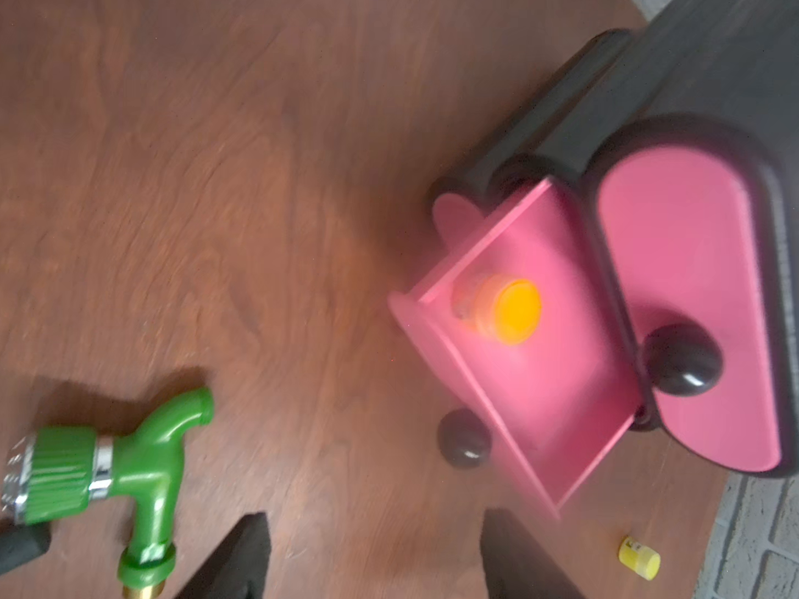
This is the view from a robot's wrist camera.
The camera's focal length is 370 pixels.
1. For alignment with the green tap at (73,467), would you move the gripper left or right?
left
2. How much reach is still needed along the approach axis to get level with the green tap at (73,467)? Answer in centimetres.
5.6
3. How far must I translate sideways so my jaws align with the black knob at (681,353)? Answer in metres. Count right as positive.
0.136
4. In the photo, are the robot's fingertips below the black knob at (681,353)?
yes
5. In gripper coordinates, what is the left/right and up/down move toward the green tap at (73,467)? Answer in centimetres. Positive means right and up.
(-13.8, -4.6)
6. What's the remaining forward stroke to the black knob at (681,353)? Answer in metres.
0.078
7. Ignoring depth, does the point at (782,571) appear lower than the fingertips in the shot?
yes
